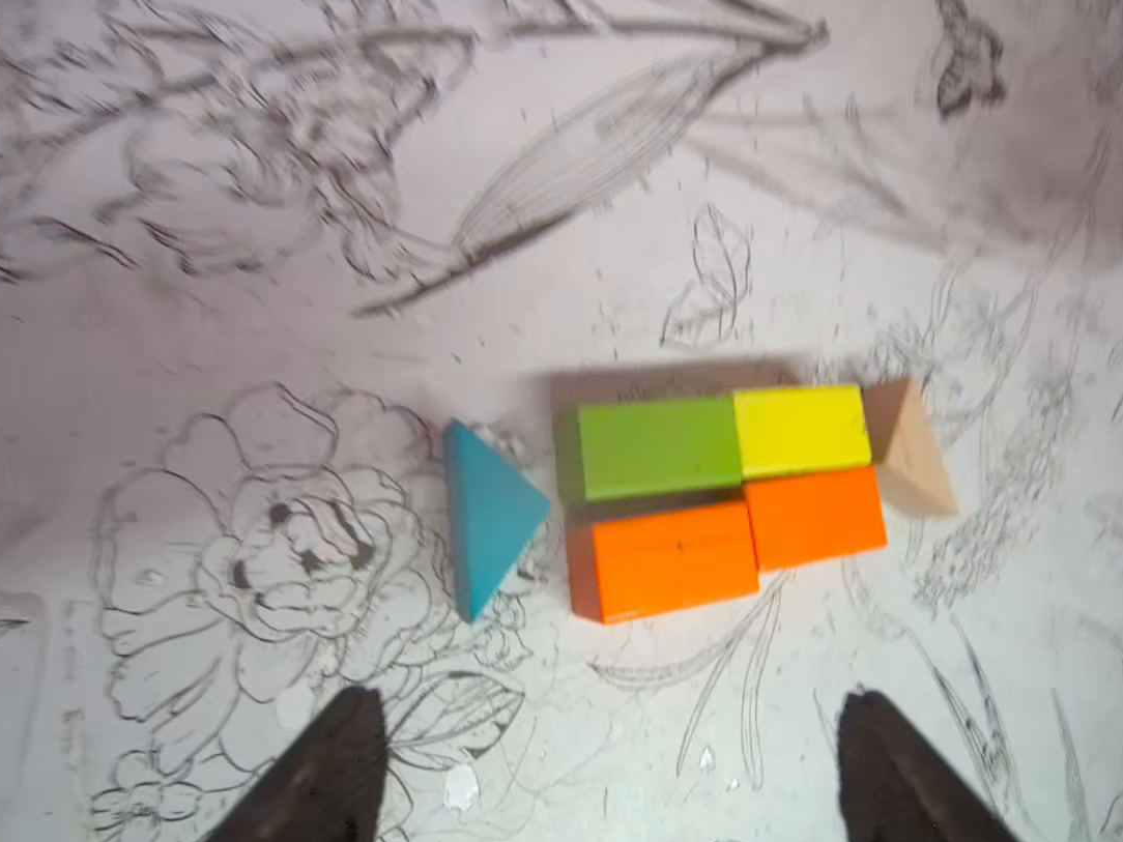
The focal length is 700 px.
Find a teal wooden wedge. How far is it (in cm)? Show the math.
Pixel: (491, 518)
Opposite edges: (450, 523), (548, 516)
Apparent size = sqrt((548 - 450)^2 + (523 - 516)^2) = 98 px
Real size: about 3.1 cm
Depth = focal length * real size / apparent size = 700 * 3.1 / 98 = 22.1 cm
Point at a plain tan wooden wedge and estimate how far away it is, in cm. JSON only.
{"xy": [911, 454], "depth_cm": 28.1}
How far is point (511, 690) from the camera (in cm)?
23.4
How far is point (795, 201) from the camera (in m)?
0.328
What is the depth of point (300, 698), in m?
0.211
